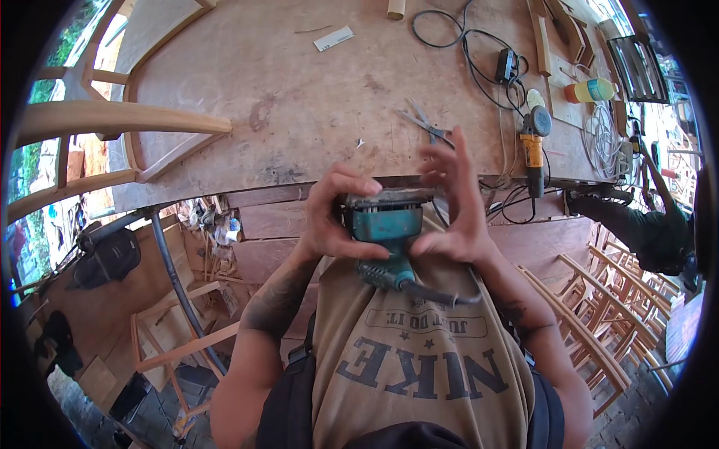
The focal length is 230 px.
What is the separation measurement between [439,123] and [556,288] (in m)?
2.270

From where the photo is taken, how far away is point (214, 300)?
150.9 cm

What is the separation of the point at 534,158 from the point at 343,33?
0.654 meters

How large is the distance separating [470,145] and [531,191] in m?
0.255

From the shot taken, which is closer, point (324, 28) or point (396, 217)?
point (396, 217)

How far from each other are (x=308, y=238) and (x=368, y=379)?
0.198 meters

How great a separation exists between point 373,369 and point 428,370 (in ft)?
0.182

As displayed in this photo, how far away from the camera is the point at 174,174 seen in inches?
21.45

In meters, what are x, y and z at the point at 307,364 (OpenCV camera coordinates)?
(-0.059, 0.156, 0.211)

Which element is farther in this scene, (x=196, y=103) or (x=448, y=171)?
(x=196, y=103)

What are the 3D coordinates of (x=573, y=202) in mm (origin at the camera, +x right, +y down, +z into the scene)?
(1730, -157, 1273)

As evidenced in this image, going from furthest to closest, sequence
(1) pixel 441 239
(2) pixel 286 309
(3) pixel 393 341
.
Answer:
(2) pixel 286 309
(1) pixel 441 239
(3) pixel 393 341

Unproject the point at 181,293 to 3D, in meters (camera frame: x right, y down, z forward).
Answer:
(-0.851, 0.339, 0.796)

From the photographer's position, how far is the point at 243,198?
1.348m

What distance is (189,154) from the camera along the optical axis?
1.722ft

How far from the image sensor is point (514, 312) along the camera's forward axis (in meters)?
0.290

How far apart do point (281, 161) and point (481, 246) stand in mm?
508

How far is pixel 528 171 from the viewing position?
57.0 cm

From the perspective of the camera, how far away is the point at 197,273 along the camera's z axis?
4.788 ft

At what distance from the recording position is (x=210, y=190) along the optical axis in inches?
22.69

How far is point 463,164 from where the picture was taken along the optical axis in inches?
9.47

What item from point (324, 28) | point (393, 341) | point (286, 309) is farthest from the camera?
point (324, 28)

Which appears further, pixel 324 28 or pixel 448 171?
pixel 324 28
